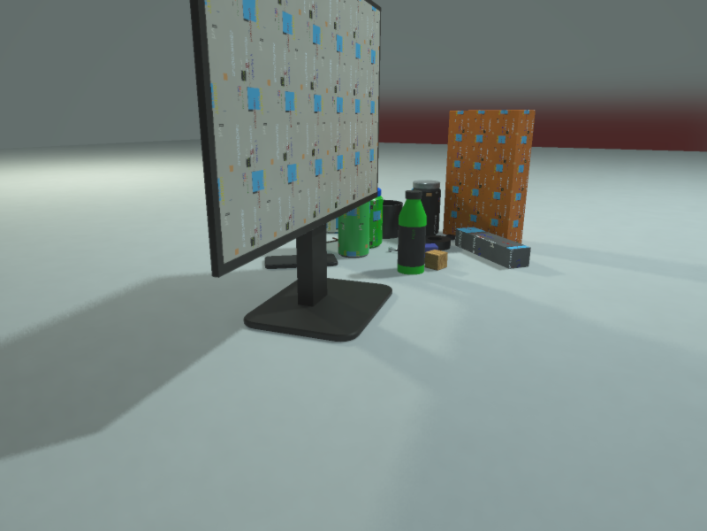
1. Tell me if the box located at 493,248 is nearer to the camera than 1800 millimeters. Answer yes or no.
Yes.
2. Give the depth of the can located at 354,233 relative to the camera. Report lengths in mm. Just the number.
1007
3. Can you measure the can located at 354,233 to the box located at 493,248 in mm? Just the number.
280
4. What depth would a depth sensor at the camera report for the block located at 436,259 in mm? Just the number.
939
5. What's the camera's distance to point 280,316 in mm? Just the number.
697
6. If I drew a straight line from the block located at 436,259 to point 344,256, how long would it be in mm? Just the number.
197
